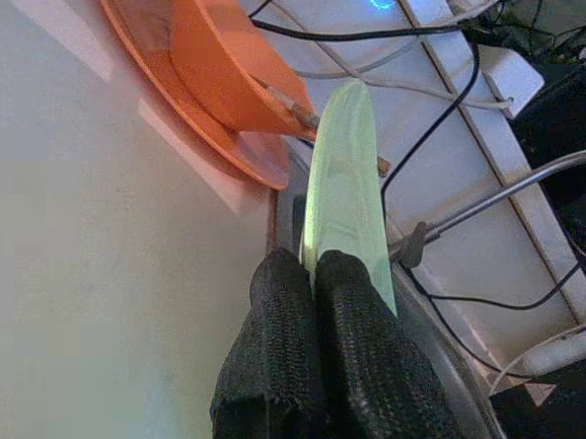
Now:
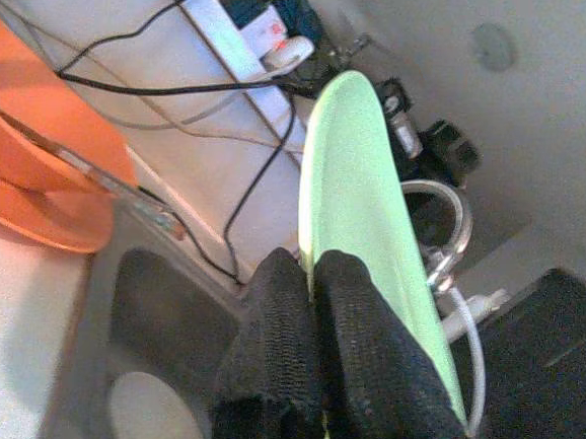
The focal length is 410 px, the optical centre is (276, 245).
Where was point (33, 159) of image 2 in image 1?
[248, 95]
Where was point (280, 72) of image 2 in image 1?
[468, 16]
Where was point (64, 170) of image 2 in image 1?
[272, 107]
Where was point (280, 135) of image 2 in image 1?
[457, 88]
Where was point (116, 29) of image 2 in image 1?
out of view
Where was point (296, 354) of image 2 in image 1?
on the gripper
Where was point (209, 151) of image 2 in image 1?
[376, 103]
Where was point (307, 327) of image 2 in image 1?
on the gripper
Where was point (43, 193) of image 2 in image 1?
[238, 133]
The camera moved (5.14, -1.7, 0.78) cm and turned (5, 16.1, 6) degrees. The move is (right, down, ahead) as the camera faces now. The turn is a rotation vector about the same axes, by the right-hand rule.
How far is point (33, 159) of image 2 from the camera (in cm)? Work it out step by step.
Match in image 1: (248, 95)
Lens distortion: small
With the camera's turn undone = (248, 95) rotated by (-5, -16.1, -6) degrees = (115, 136)
Parallax in x = 115 − 33 = 82 px
Pixels from centre = 115 − 276 = -161 px
Depth = (focal length × move right − pixels from centre × move ahead) ÷ parallax = (410 × 5.14 − (-161) × 0.78) ÷ 82 = (2107.4 − (-125.58)) ÷ 82 = 2232.98 ÷ 82 = 27.2 cm
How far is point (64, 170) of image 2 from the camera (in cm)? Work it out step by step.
Match in image 1: (272, 107)
Lens distortion: small
With the camera's turn undone = (272, 107) rotated by (-5, -16.1, -6) degrees = (142, 148)
Parallax in x = 142 − 64 = 78 px
Pixels from centre = 142 − 276 = -134 px
Depth = (focal length × move right − pixels from centre × move ahead) ÷ parallax = (410 × 5.14 − (-134) × 0.78) ÷ 78 = (2107.4 − (-104.52)) ÷ 78 = 2211.92 ÷ 78 = 28.4 cm
